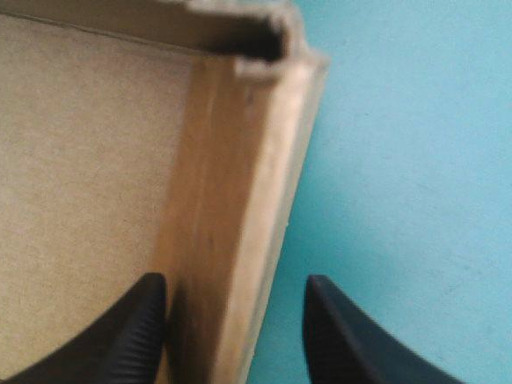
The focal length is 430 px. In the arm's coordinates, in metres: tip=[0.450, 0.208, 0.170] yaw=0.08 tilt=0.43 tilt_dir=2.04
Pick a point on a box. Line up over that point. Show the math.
Box: pixel (129, 136)
Where the gripper would land: (261, 267)
Error right in the image ≈ -0.058 m
Error up in the image ≈ 0.058 m
Image right, in the arm's axes = (cos(yaw), sin(yaw)) = (cos(0.08), sin(0.08)) = (0.997, 0.080)
Image up, in the arm's axes = (-sin(yaw), cos(yaw)) = (-0.080, 0.997)
Move = error right * image right + error up * image up = -0.058 * (0.997, 0.080) + 0.058 * (-0.080, 0.997) = (-0.062, 0.053) m
New position = tip + move = (0.450, 0.208) + (-0.062, 0.053) = (0.388, 0.261) m
Length of the move = sqrt((-0.062)^2 + 0.053^2) = 0.082 m
Lined up to begin with (within 0.02 m)? 0.082 >= 0.02, so no
